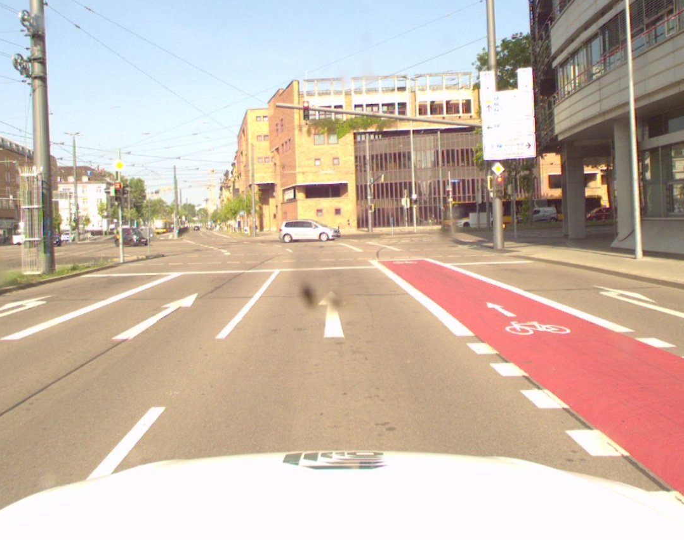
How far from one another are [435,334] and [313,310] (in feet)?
8.87

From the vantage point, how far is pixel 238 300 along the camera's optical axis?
11.9 m

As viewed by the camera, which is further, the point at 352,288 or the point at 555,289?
the point at 352,288

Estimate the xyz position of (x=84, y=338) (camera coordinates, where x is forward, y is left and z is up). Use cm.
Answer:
(810, 340, -87)

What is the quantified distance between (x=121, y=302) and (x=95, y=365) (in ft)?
17.8

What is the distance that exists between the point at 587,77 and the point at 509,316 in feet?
50.7

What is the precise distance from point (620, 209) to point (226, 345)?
54.6 ft

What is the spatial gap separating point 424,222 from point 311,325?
70.5m

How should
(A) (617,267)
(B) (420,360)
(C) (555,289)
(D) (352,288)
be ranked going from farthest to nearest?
(A) (617,267) → (D) (352,288) → (C) (555,289) → (B) (420,360)

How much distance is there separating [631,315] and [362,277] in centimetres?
741

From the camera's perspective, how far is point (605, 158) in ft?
101

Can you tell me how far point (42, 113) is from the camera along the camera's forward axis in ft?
56.2

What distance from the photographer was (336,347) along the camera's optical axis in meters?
7.44

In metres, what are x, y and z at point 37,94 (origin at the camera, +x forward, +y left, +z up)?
(17.05, 8.76, 4.98)

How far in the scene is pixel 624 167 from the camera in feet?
65.4

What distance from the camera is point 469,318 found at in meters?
9.18

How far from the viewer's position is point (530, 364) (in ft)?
21.2

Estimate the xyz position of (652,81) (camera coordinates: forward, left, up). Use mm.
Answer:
(16618, -8428, 5088)

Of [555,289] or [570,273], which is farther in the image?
[570,273]

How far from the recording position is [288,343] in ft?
25.0

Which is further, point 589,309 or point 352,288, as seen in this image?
point 352,288

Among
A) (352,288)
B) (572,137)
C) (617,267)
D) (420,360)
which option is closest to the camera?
(420,360)

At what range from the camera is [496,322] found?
887 cm
